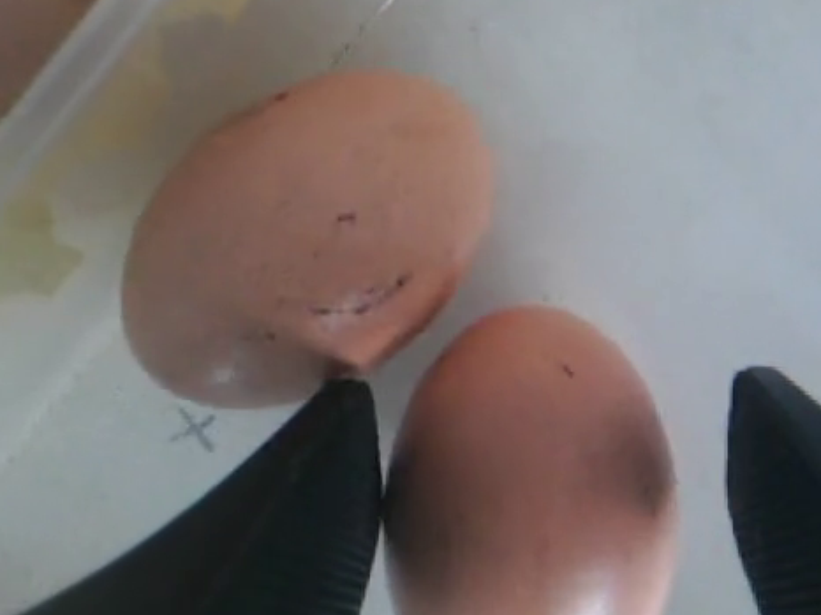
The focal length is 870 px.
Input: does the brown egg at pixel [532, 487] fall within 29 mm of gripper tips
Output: yes
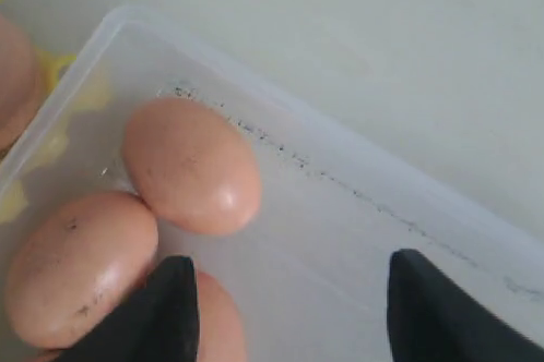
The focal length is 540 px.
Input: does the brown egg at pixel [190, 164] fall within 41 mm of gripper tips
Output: no
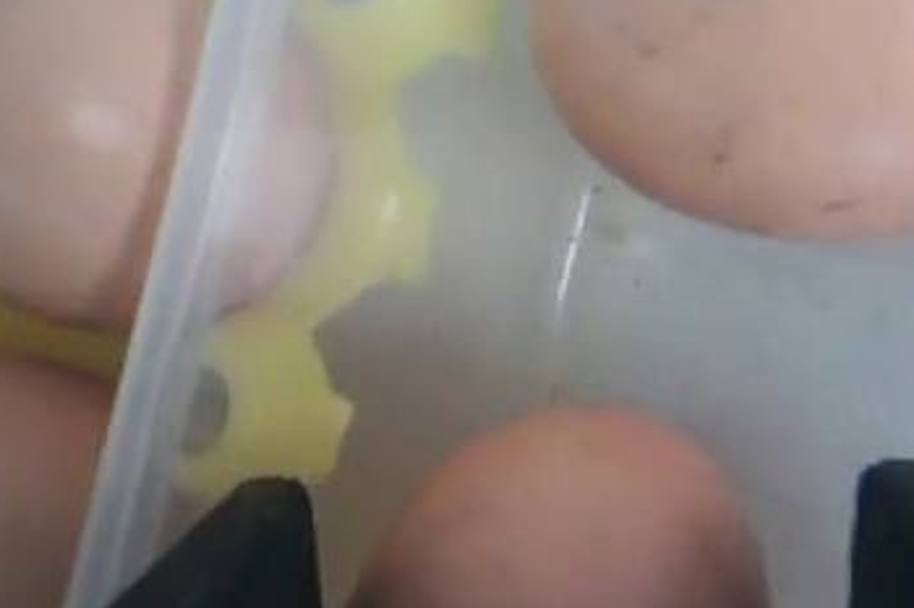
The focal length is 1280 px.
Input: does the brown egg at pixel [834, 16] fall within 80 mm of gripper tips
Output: yes
